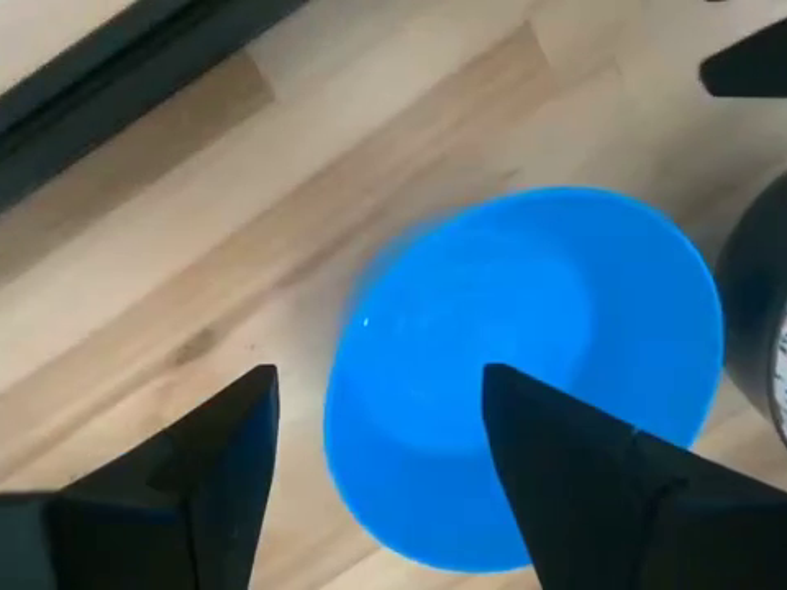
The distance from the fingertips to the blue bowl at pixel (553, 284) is 4 inches.
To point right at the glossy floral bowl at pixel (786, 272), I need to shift 5 inches right and 0 inches up.
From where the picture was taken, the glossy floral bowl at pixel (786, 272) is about 6 inches away.
